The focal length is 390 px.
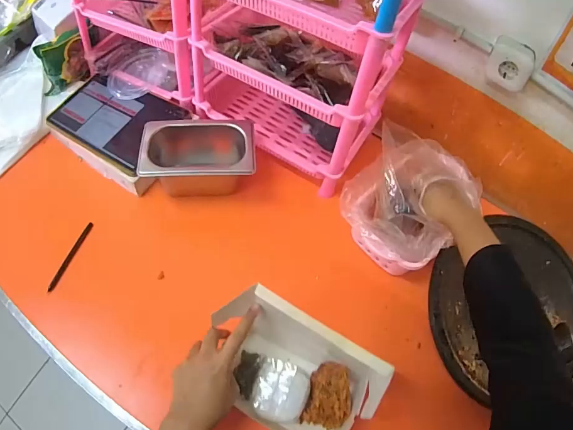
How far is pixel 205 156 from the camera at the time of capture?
69.4 centimetres

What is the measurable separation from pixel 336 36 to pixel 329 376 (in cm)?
43.1

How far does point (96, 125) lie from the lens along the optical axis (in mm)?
629

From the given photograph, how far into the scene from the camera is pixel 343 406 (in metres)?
0.46

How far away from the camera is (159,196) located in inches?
24.84

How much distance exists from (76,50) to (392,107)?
73.6 cm

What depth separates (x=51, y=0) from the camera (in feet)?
2.19

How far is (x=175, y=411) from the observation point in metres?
0.38

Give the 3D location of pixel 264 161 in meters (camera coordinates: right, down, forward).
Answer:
(-0.039, -0.094, 0.682)

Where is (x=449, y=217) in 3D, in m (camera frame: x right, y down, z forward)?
(0.224, 0.006, 0.501)

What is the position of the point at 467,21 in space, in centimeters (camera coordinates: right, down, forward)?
(33.1, -34.7, 58.3)

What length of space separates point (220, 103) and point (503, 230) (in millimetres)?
595

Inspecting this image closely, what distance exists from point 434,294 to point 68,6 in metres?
0.90

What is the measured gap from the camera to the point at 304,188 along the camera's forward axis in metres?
0.67

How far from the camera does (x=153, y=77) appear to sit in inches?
26.90

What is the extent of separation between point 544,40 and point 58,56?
0.94 metres

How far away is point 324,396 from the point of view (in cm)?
45.6
